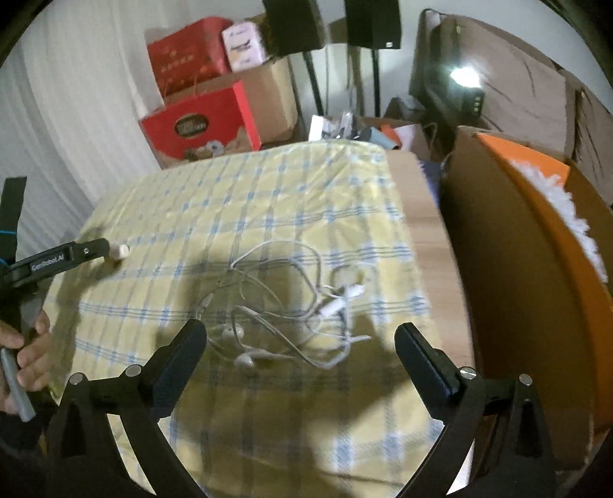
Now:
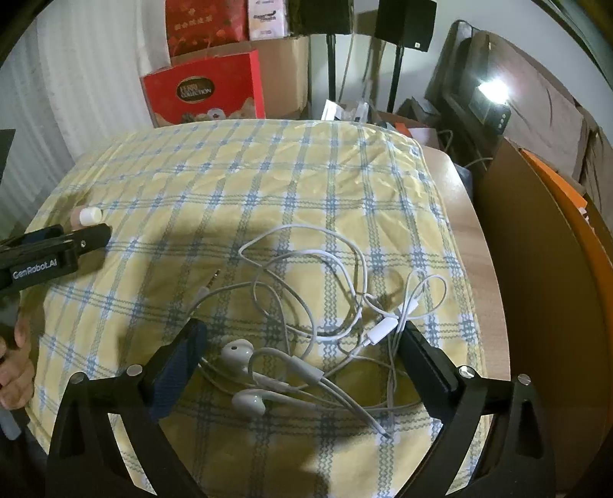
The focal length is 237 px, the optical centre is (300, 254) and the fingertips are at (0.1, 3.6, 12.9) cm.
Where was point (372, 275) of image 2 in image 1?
[331, 270]
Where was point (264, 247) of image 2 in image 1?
[250, 260]
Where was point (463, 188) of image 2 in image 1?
[425, 182]
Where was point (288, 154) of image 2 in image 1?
[268, 183]
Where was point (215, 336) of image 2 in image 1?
[218, 325]
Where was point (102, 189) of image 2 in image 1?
[125, 229]
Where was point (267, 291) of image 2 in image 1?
[253, 291]
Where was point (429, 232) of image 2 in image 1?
[380, 229]
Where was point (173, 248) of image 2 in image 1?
[187, 268]
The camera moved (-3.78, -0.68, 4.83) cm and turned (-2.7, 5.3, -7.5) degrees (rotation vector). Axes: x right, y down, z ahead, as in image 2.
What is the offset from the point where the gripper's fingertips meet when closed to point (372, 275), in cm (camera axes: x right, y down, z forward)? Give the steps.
In image 1: (331, 270)
Lens distortion: small
Corrected for the turn = (331, 270) rotated by (2.7, -5.3, 7.5) degrees = (307, 261)
Shift in x = 307 - 372 = -65 px
Pixels from centre = 307 - 300 = 7 px
Depth = (focal length * move right - pixels from centre * move ahead) / shift = (237 * (-3.78) - 7 * 4.83) / (-65) = (-895.86 - 33.81) / (-65) = -929.67 / (-65) = 14.3 cm
Right of the camera ≈ 4.5 cm
Down from the camera ≈ 1.3 cm
Offset = (right, down, depth) - fingertips = (4.5, 1.3, 14.3) - (0.1, 3.6, 12.9) = (4.4, -2.3, 1.4) cm
Would closing now pinch that exact spot? no
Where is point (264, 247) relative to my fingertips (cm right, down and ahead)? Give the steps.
In image 1: (250, 260)
Lens distortion: small
Corrected for the turn = (250, 260) rotated by (2.7, -5.3, 7.5) degrees = (227, 241)
Shift in x = 227 - 264 = -37 px
Pixels from centre = 227 - 300 = -73 px
Depth = (focal length * move right - pixels from centre * move ahead) / shift = (237 * (-3.78) - (-73) * 4.83) / (-37) = (-895.86 - (-352.59)) / (-37) = -543.27 / (-37) = 14.7 cm
Right of the camera = (x - centre x) * depth / focal length = (264 - 300) * 14.7 / 237 = -2.2 cm
Down from the camera = (y - centre y) * depth / focal length = (247 - 254) * 14.7 / 237 = -0.4 cm
Offset = (right, down, depth) - fingertips = (-2.2, -0.4, 14.7) - (0.1, 3.6, 12.9) = (-2.3, -4.0, 1.8) cm
Would closing now pinch that exact spot? no
